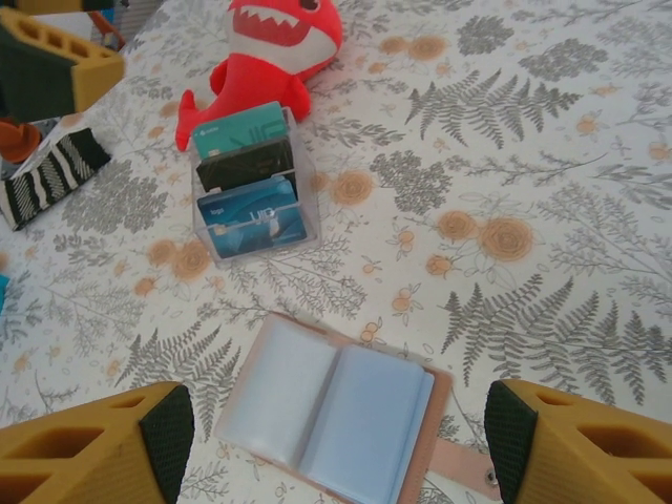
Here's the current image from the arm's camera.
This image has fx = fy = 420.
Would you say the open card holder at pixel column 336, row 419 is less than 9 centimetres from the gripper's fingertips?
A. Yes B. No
B.
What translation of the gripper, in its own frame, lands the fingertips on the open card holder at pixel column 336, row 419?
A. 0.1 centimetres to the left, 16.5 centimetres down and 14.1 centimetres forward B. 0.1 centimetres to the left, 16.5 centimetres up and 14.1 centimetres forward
A.
